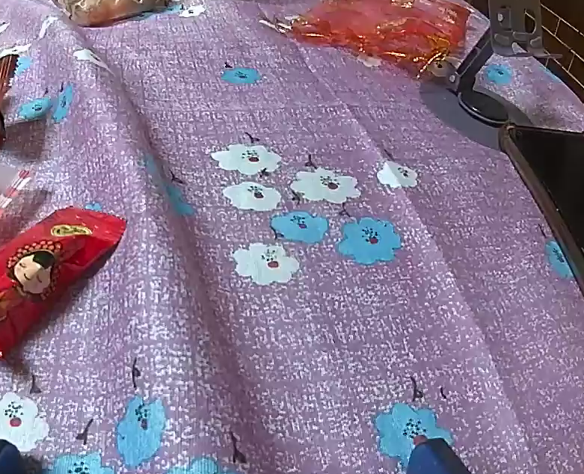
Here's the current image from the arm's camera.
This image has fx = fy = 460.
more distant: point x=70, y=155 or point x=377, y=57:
Point x=377, y=57
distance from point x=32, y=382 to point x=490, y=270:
165 millimeters
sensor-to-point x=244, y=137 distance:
208 millimeters
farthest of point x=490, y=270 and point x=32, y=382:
Point x=490, y=270
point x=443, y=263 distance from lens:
166 millimeters
